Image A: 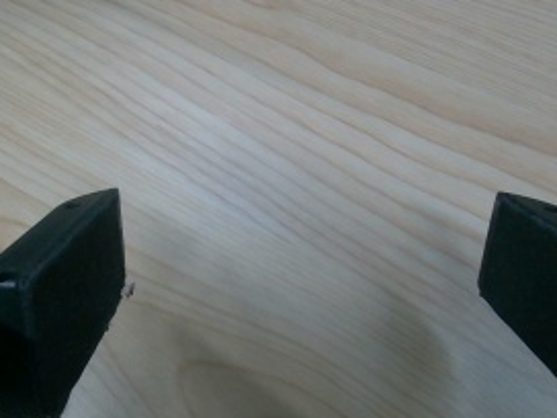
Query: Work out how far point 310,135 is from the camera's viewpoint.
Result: 148 millimetres
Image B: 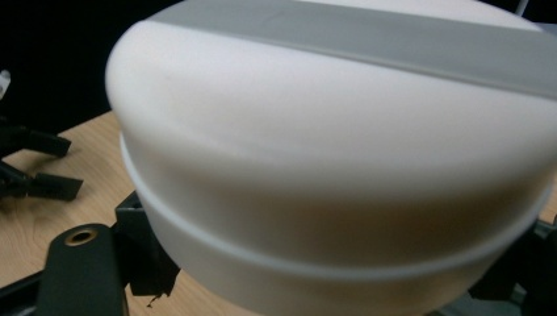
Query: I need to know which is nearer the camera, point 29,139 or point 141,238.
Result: point 141,238
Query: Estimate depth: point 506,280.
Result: 75 millimetres
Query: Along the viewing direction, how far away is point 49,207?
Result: 286 millimetres
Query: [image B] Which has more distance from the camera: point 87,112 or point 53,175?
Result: point 87,112
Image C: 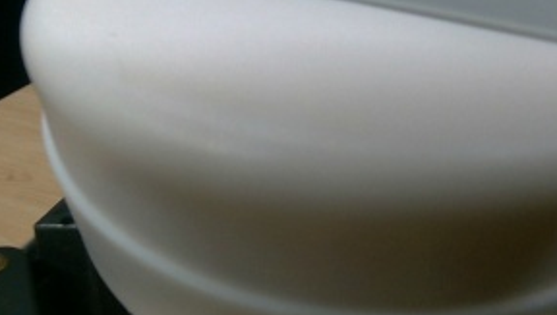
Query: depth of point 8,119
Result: 464 millimetres
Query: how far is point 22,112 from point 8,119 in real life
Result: 15 millimetres
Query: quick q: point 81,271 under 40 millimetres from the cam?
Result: no
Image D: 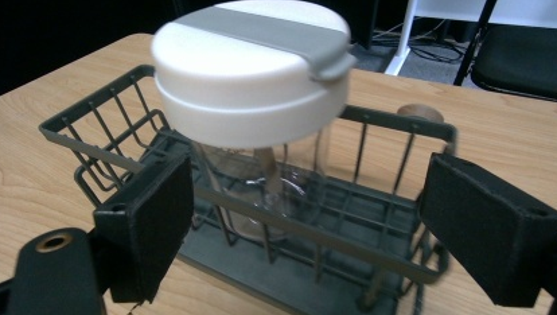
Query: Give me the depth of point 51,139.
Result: 176 millimetres
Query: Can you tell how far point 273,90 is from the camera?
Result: 96 millimetres
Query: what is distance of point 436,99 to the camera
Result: 356 millimetres
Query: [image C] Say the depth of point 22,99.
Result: 498 millimetres
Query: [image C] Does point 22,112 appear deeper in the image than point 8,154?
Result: yes
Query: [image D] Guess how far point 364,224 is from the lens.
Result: 196 millimetres
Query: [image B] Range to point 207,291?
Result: 210 millimetres
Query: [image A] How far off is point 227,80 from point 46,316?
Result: 115 millimetres
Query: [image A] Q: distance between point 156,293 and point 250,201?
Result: 39 millimetres
